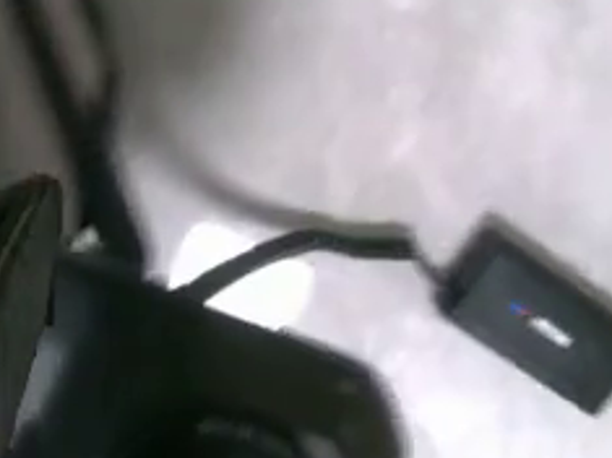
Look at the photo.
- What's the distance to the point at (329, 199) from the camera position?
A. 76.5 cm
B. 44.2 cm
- A
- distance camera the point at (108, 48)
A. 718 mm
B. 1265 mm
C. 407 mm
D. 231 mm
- A
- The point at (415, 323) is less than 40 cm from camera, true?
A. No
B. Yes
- A
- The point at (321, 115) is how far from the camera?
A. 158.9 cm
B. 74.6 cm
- B
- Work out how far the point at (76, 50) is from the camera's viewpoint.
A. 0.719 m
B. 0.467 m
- A
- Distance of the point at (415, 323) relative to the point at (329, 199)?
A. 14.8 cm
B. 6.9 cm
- A
